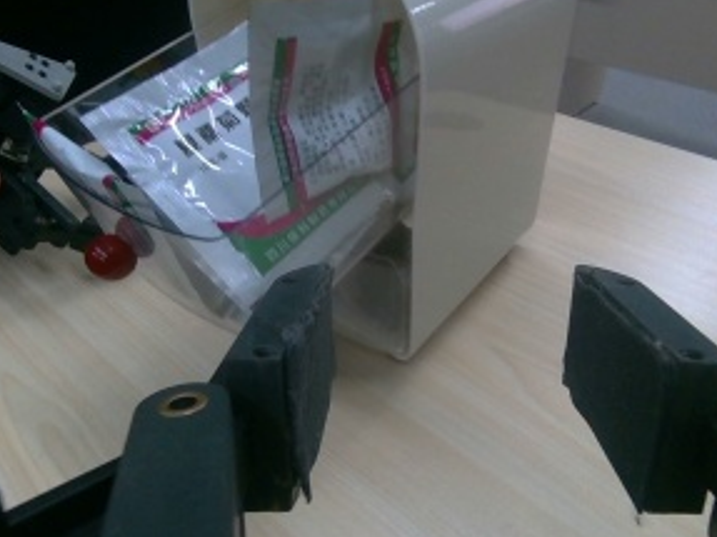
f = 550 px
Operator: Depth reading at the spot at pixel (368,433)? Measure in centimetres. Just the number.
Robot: 27.5
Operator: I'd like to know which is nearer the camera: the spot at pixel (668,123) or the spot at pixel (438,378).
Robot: spot at pixel (438,378)
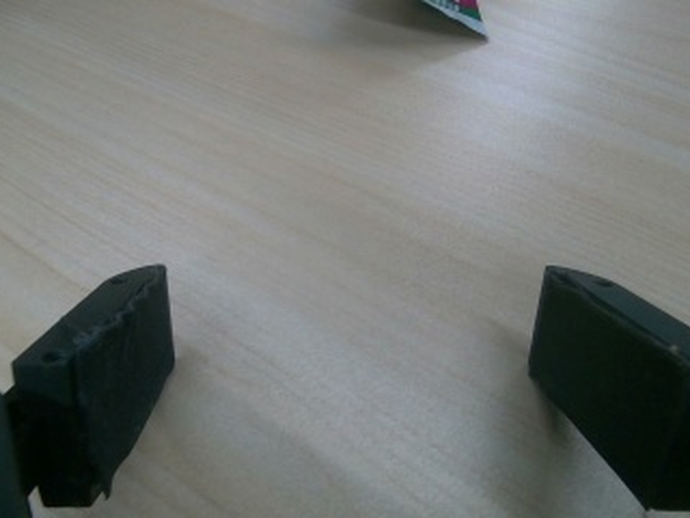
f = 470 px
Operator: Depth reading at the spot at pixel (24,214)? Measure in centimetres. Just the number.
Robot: 12.2
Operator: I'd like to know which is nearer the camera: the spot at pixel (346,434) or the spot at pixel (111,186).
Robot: spot at pixel (346,434)
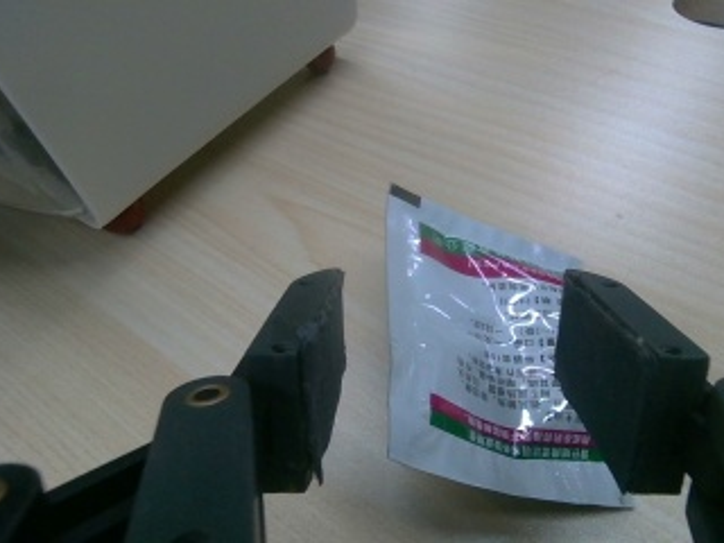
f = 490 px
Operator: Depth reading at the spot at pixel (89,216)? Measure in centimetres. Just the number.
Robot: 16.4
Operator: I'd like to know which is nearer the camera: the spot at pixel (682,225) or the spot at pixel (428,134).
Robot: spot at pixel (682,225)
